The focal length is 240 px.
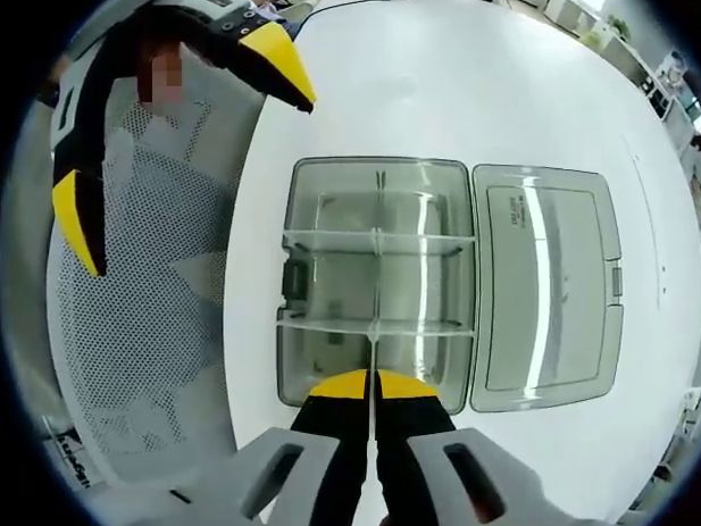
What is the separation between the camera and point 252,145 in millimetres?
217

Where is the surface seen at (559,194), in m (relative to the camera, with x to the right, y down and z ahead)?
(0.148, -0.049, 0.117)

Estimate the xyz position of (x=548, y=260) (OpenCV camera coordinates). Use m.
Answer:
(0.130, -0.002, 0.119)

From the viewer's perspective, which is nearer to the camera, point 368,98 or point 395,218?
point 395,218

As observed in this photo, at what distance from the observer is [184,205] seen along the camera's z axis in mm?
186

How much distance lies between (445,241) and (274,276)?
135mm

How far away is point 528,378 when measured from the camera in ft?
0.362

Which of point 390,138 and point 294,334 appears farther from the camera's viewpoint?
point 390,138

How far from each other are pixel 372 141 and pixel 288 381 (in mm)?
204

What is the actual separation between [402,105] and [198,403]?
0.364m

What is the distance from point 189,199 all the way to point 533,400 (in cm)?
32.7

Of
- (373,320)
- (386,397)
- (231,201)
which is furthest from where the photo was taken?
(231,201)

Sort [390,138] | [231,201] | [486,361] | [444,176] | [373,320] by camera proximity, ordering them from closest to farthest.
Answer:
[486,361]
[444,176]
[373,320]
[390,138]
[231,201]

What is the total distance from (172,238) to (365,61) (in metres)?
0.293

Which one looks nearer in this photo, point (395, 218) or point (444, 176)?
point (444, 176)

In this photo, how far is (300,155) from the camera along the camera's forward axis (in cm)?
20.7

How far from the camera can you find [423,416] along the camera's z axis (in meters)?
0.065

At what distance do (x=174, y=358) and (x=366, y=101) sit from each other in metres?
0.316

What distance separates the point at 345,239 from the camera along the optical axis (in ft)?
0.488

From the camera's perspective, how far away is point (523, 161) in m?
0.176

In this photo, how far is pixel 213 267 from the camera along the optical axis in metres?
0.215

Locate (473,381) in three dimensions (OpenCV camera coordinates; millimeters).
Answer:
(73, 71, 118)

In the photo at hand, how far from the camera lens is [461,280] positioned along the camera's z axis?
144 millimetres
